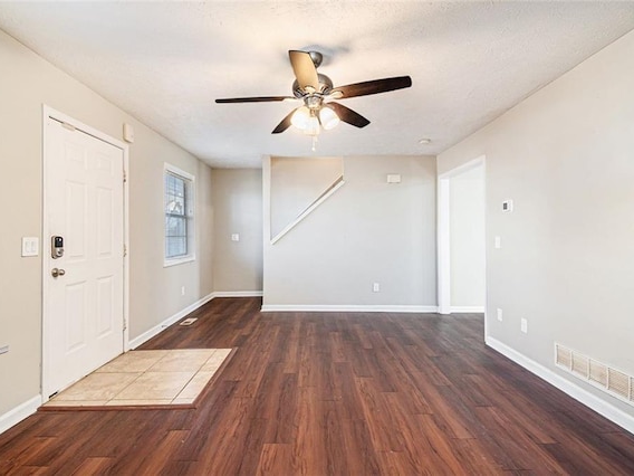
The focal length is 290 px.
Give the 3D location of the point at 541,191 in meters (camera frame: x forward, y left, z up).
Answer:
(2.51, -1.92, 0.39)

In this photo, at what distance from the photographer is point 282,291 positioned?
4.76 metres

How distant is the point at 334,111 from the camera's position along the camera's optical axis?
2.18 m

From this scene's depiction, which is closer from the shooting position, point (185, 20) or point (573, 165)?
point (185, 20)

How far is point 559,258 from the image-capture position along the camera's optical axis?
2.34 metres

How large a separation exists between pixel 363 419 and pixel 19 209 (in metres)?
2.63

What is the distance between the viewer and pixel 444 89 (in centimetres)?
249

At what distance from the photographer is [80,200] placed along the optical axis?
7.91ft

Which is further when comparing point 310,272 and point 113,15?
point 310,272

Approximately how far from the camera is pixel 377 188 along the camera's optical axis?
4.76 metres

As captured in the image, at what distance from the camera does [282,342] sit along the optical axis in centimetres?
332

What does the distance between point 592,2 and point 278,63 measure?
183 cm

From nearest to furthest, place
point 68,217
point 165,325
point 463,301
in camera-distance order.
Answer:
point 68,217 < point 165,325 < point 463,301

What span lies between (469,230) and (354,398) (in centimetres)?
351

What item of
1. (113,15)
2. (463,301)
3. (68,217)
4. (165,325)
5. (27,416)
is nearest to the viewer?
(113,15)

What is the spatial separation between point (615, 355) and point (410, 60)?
7.87 feet

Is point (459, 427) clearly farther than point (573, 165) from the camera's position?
No

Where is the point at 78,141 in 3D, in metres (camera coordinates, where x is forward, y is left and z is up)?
(2.38, 1.96, 0.79)

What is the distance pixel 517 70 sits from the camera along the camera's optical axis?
7.25ft

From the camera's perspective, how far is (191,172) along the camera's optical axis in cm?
467

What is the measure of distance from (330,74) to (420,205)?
3.02 metres

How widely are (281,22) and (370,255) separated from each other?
359 centimetres

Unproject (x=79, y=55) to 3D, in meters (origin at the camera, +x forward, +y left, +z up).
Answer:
(2.01, 1.64, 1.26)
